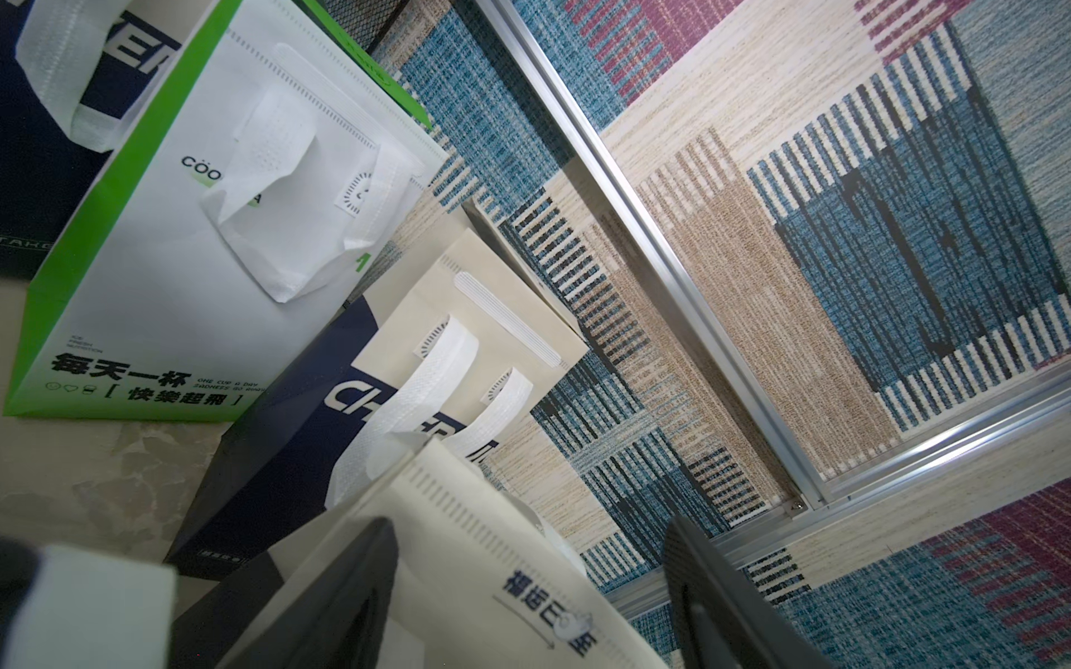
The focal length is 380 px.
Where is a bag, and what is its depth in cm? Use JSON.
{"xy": [418, 338], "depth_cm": 20.4}
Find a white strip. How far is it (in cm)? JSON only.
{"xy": [466, 284], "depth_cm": 20.4}
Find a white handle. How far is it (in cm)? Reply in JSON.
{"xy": [418, 400], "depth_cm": 18.8}
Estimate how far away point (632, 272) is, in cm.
50.3
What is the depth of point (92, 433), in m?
0.249
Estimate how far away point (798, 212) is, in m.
0.447
